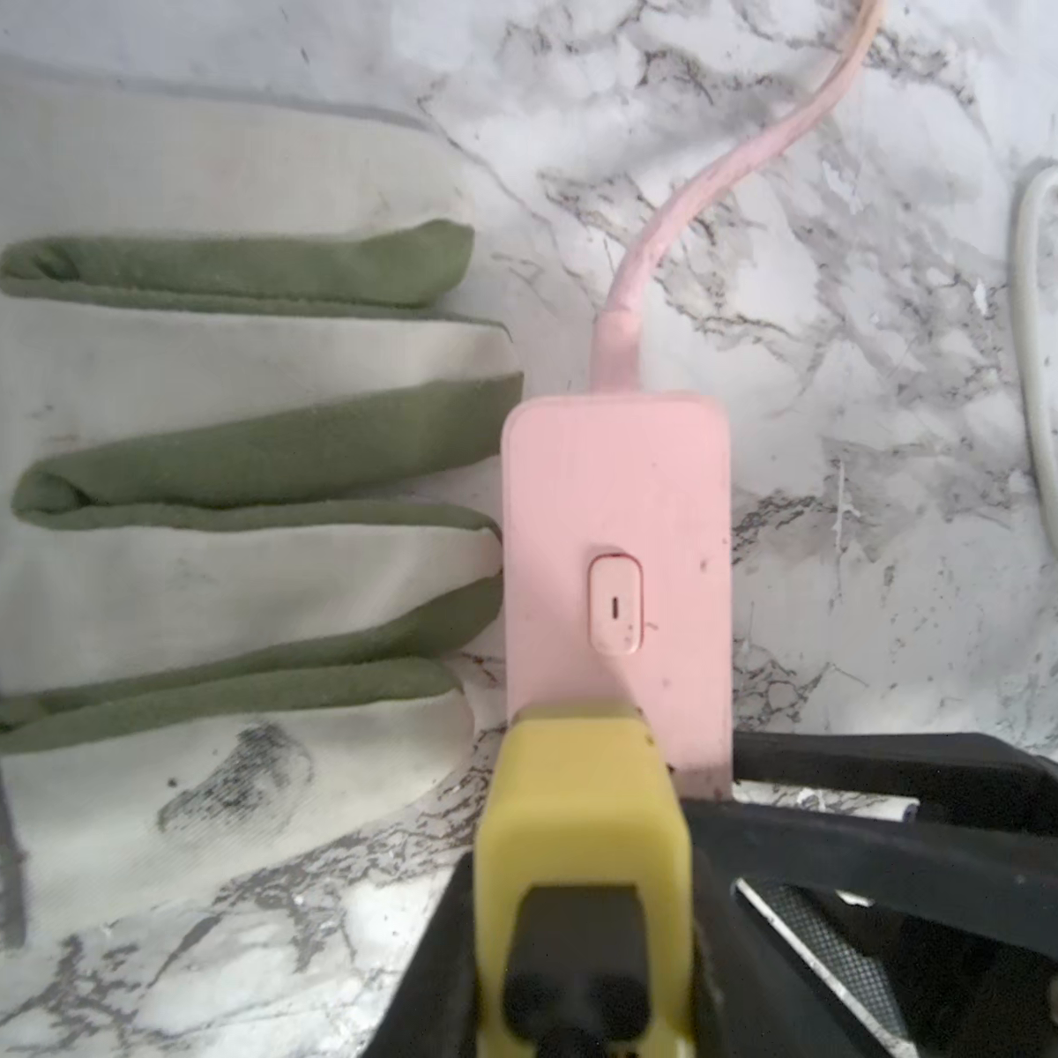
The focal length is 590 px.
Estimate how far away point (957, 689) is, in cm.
23.5
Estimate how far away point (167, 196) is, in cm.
11.0
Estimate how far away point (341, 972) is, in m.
0.132
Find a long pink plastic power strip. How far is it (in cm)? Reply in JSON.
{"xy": [721, 178], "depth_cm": 15.8}
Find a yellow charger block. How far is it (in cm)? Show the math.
Position in the image: (580, 813)
Endpoints: (474, 880), (691, 880)
Apparent size = 691 - 474 = 217 px
Physical size ≈ 2.4 cm
Depth = focal length · physical size / apparent size = 590 · 2.4 / 217 = 6.5 cm
